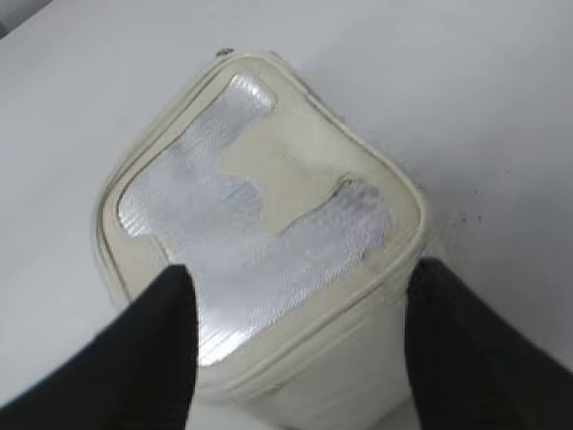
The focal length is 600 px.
how far is pixel 493,426 from pixel 161,251 in real life
Round it. Don't use digits. Twenty-six centimetres.
Which one is closer up, pixel 487,284 or pixel 144,23? Pixel 487,284.
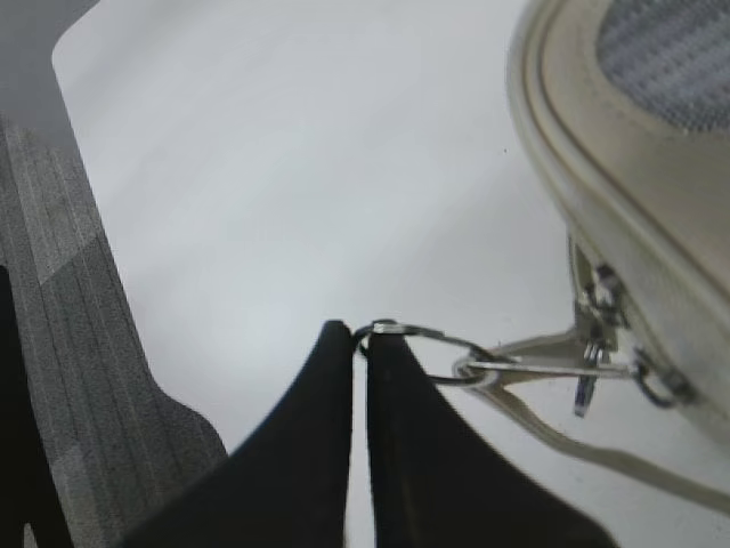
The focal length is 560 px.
how far is pixel 306,403 from pixel 495,288 in real life
Round it. Don't use digits. Twelve centimetres.
Which one is closer up, pixel 306,403 or pixel 479,274? Pixel 306,403.
